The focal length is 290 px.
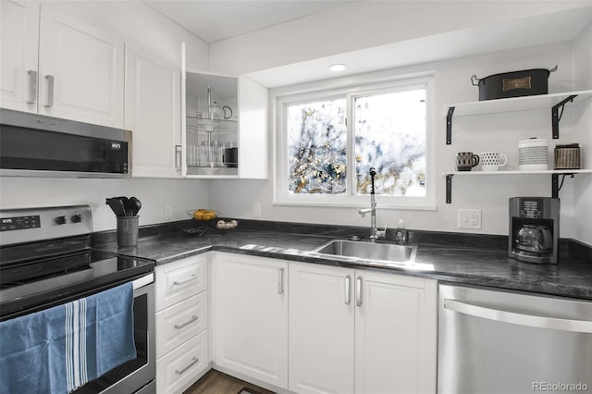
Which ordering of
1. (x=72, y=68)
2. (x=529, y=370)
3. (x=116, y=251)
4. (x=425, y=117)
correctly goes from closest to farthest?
1. (x=529, y=370)
2. (x=72, y=68)
3. (x=116, y=251)
4. (x=425, y=117)

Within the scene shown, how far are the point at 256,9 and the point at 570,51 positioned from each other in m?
1.91

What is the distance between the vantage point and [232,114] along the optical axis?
2.27 meters

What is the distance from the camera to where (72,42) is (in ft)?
4.82

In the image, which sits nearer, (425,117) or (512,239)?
(512,239)

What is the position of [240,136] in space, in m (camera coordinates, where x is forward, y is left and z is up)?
(2.20, 0.41, 0.45)

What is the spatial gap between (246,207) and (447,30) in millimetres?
1934

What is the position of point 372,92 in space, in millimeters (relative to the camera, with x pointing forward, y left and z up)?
(2256, -585, 798)

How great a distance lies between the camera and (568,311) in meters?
1.17

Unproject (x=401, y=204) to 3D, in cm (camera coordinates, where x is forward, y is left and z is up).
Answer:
(212, -77, -6)

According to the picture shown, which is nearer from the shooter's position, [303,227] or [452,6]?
[452,6]

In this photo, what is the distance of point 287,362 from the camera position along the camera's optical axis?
5.70 feet

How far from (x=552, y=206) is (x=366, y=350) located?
1164 mm

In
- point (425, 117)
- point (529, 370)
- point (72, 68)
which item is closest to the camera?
point (529, 370)

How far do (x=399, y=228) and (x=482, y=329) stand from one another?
31.1 inches

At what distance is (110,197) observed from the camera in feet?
6.30

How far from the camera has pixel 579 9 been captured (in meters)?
1.40

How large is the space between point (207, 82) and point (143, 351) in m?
1.80

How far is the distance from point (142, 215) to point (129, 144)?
0.64m

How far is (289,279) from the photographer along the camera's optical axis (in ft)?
5.61

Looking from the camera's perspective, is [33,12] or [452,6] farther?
[452,6]

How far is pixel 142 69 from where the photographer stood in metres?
1.80

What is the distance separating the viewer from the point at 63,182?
1683mm
